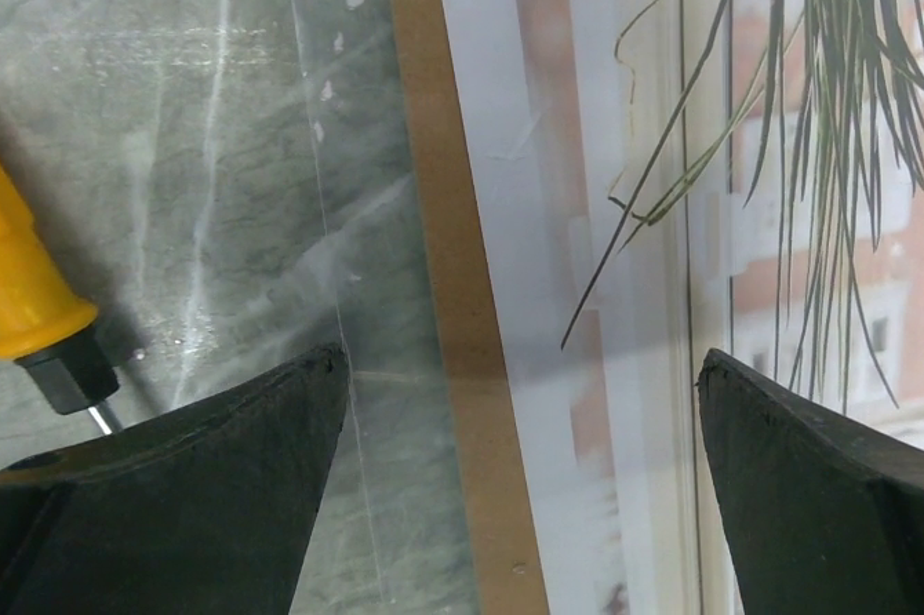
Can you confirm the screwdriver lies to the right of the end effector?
No.
